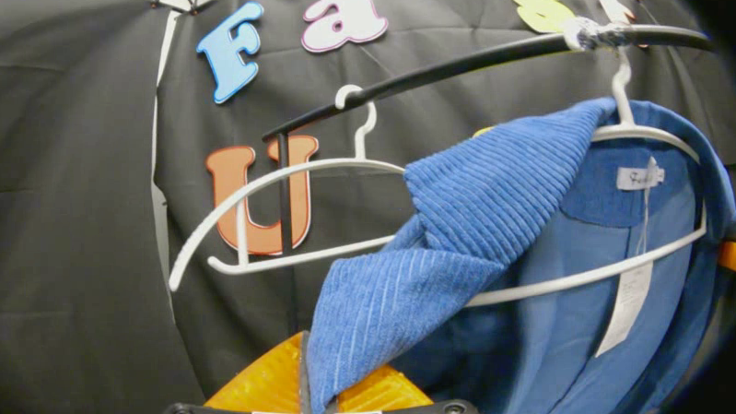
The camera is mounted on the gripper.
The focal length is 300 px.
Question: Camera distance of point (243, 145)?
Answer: Around 599 mm

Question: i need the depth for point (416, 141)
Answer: Around 540 mm

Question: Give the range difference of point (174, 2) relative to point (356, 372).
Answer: Around 485 mm

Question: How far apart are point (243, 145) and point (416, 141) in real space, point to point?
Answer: Around 373 mm

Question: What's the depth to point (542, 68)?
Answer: Around 470 mm

